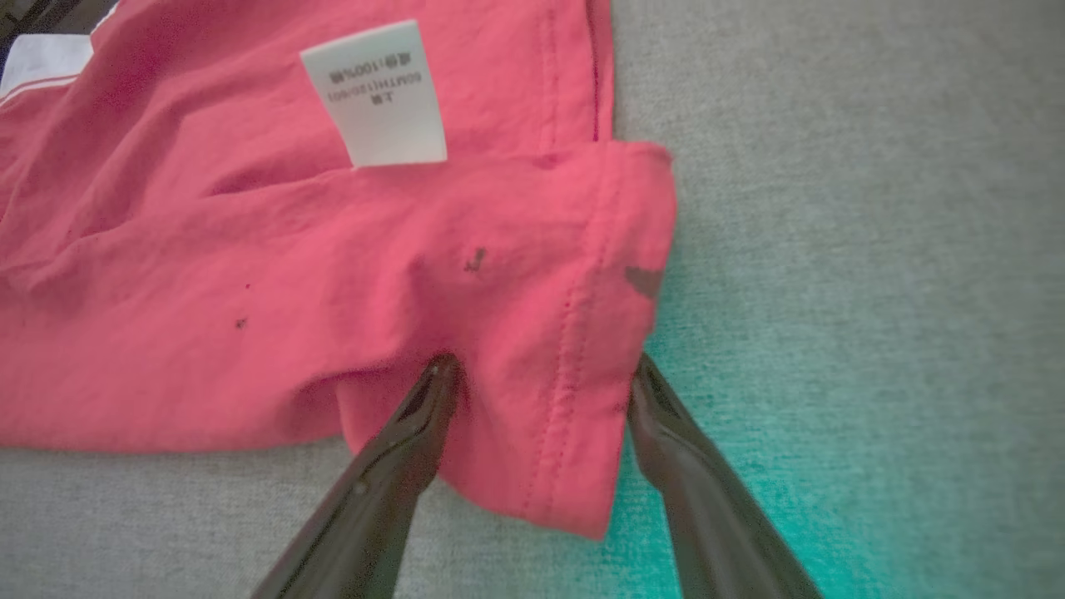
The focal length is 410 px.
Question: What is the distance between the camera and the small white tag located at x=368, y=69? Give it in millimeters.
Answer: I'd say 90 millimeters.

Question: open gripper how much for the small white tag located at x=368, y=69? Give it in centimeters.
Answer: roughly 2.6 centimeters

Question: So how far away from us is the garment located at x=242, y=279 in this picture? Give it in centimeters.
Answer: I'd estimate 11.7 centimeters.

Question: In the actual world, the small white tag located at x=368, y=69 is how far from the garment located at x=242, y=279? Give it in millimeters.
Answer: They're about 70 millimeters apart.

